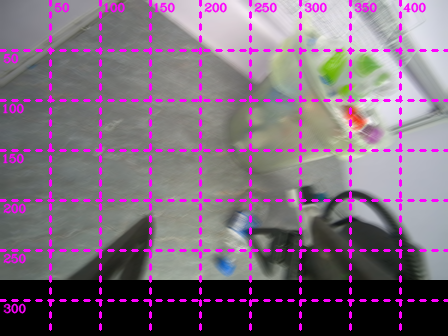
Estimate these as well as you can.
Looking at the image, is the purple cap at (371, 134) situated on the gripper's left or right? The answer is right.
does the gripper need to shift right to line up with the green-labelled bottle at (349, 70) yes
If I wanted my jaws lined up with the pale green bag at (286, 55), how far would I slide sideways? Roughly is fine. 4 inches to the right to line up with the pale green bag at (286, 55).
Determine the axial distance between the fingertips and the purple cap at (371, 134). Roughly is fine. About 7 inches.
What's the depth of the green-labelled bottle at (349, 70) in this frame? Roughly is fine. About 10 inches.
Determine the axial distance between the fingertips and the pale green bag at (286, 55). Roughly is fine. 10 inches from the fingertips.
